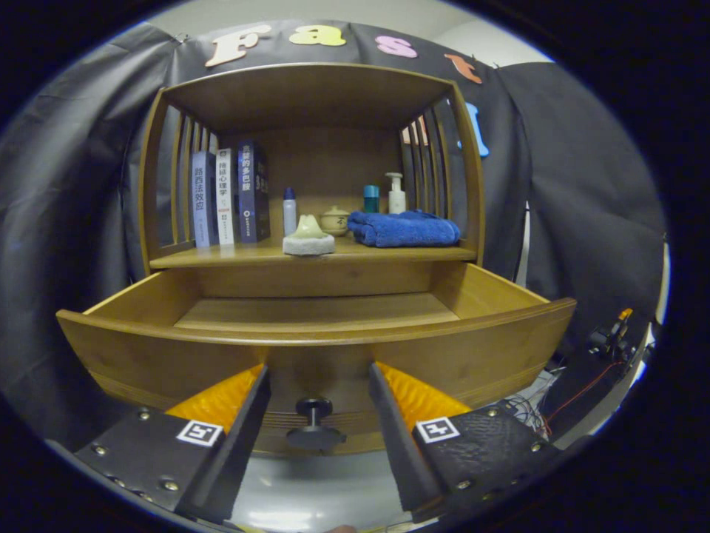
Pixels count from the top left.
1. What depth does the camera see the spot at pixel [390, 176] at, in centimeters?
Around 57.9 cm.
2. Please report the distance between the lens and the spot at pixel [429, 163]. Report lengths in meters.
Around 0.505 m.
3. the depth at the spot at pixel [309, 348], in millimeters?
Around 133 mm.
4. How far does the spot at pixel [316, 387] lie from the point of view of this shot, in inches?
Around 5.6 in.
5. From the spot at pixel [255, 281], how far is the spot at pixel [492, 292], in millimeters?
Around 425 mm.
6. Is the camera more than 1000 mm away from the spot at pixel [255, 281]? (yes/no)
No.
